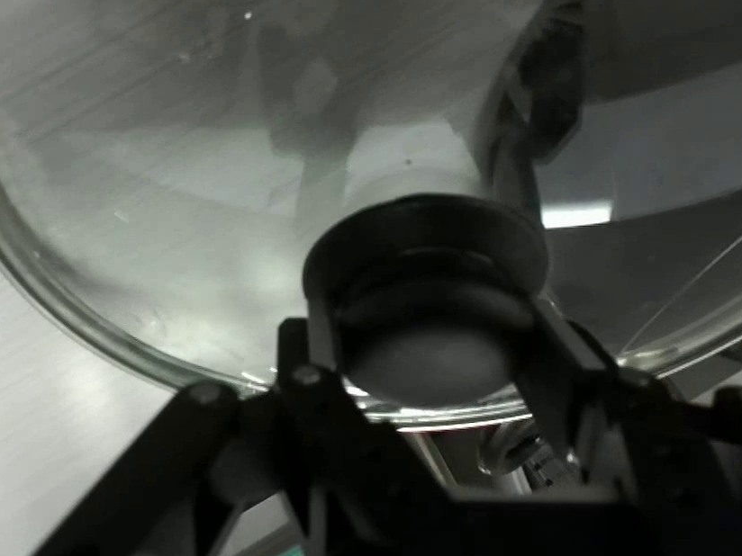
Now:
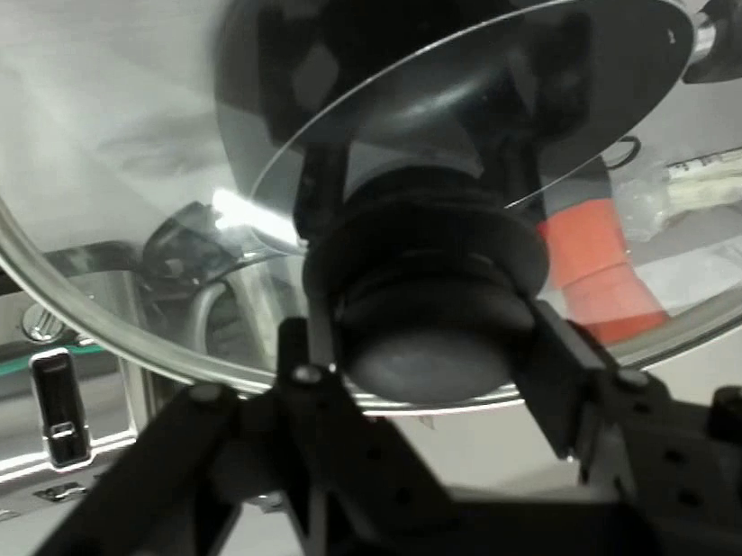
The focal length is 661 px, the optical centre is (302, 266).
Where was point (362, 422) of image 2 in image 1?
on the gripper
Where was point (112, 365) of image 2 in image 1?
hidden
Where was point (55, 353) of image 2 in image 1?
hidden
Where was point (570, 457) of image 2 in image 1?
on the gripper
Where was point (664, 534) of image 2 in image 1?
on the gripper
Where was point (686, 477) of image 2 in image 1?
on the gripper
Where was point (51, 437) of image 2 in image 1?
out of view
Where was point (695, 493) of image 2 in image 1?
on the gripper
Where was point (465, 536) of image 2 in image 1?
on the gripper
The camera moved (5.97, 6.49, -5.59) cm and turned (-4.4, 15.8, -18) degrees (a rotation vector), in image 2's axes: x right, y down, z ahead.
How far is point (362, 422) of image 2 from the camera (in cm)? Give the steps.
Same point in image 1: it moves with the camera, so can't triangulate
Estimated depth ≈ 10.5 cm
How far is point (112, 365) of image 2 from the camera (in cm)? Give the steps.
Same point in image 1: hidden, so can't triangulate
Estimated depth ≈ 53.3 cm
